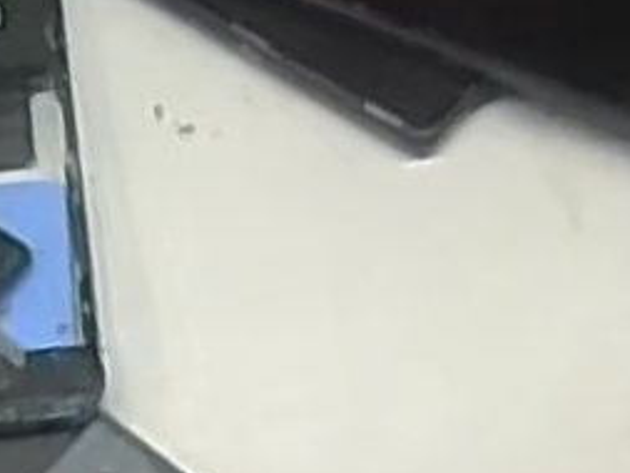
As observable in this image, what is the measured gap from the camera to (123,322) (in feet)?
1.49

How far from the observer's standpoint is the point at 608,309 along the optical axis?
1.516 feet

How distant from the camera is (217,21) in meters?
0.51

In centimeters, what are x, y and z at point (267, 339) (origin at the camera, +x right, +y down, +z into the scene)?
(-1.2, 2.6, 45.5)

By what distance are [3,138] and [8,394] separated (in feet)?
0.28

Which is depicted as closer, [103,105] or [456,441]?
[456,441]

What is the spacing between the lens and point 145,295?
1.509ft

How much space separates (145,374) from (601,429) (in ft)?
0.37

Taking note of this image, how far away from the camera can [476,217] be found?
47.9cm

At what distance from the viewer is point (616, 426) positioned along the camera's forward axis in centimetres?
44.3

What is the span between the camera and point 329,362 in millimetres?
451

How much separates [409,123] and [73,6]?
103 millimetres

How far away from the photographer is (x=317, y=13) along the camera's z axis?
508 mm

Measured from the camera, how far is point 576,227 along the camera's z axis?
18.73 inches

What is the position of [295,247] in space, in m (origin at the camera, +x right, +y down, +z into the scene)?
(-0.005, 0.003, 0.474)

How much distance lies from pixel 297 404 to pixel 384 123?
3.46 inches

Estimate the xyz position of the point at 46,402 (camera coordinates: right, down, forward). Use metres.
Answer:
(-0.065, 0.040, 0.426)

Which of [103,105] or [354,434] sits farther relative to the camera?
[103,105]

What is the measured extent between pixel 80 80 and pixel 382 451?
5.48 inches
